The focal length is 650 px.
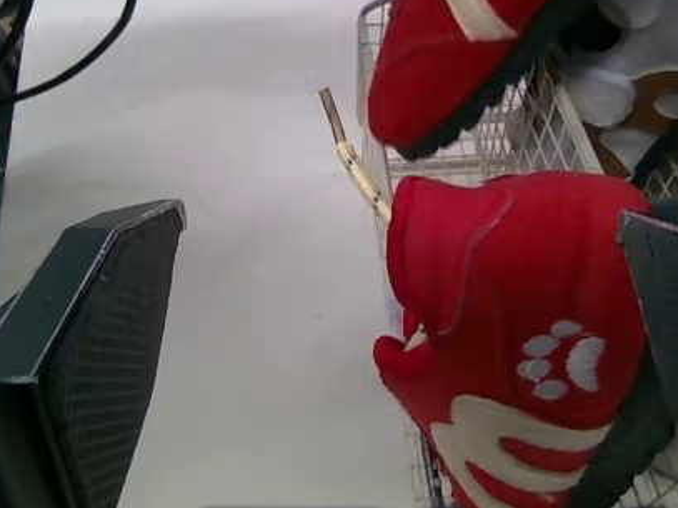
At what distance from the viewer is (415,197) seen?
14.5 cm

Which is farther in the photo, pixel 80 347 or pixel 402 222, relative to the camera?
pixel 402 222

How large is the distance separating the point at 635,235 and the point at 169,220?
0.236ft

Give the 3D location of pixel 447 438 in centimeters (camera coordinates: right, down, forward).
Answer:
(2.8, 4.7, 17.1)

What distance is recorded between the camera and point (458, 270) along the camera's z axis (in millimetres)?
136

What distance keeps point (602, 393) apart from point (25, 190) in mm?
343

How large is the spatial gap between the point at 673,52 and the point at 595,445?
0.137 meters

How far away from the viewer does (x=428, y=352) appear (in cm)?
15.2

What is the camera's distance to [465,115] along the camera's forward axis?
0.192 m

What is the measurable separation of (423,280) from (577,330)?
0.033m

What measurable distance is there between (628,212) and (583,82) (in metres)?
0.144

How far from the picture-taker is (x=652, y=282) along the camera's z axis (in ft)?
0.311

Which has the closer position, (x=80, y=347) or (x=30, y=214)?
(x=80, y=347)

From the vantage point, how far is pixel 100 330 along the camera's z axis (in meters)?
0.072

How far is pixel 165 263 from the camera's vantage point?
97mm

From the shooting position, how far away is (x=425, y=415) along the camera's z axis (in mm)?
170

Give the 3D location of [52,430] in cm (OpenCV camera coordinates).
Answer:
(-2.7, 1.6, 6.3)

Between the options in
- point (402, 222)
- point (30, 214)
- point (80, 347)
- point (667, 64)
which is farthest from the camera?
point (30, 214)

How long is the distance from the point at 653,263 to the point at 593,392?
5.9 centimetres

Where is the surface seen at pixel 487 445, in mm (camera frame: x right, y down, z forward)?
(37, 48, 166)

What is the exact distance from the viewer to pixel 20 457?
63 millimetres

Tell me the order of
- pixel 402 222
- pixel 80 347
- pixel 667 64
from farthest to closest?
pixel 667 64 → pixel 402 222 → pixel 80 347

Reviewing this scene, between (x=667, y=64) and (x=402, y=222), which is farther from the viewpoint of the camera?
(x=667, y=64)
